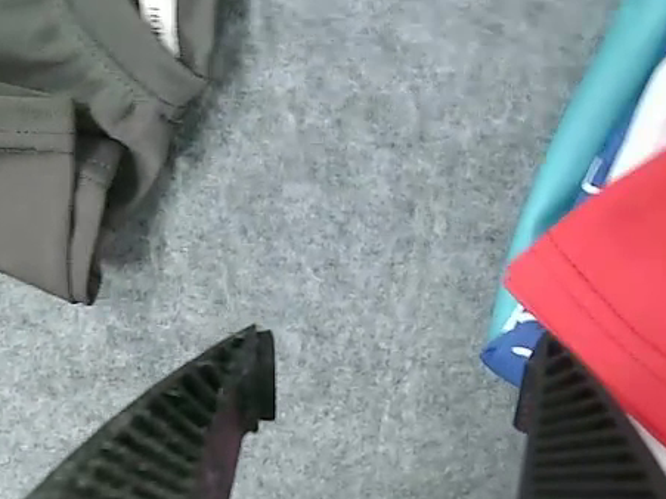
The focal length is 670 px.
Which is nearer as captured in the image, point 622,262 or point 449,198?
point 622,262

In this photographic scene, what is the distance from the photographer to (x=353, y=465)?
280 mm

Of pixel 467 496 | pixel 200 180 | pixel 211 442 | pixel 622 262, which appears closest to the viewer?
pixel 211 442

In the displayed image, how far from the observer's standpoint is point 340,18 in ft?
0.780

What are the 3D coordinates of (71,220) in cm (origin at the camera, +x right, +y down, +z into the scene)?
(-8.7, -1.0, 22.0)

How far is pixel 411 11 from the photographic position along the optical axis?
23.8cm

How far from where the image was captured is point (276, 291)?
0.260 meters

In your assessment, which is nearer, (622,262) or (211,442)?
(211,442)

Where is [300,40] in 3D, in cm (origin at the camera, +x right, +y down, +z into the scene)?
(-1.2, -7.4, 23.9)

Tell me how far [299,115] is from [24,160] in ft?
0.308

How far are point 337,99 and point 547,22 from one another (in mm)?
78

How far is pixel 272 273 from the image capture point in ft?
0.848

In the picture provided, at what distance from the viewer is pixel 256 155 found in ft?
0.810

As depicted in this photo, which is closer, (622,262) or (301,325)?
(622,262)

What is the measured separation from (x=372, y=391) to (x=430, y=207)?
0.079 meters

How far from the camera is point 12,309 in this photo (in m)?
0.258

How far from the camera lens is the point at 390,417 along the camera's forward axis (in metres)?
0.276

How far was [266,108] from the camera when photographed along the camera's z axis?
243mm

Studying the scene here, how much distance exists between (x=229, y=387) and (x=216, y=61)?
0.155 meters

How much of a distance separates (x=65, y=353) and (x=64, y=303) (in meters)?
0.021

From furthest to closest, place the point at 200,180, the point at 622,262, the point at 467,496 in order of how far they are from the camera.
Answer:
1. the point at 467,496
2. the point at 200,180
3. the point at 622,262

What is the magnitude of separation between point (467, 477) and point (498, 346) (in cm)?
7.4

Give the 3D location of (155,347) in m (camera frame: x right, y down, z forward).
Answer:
(-0.070, 0.039, 0.264)
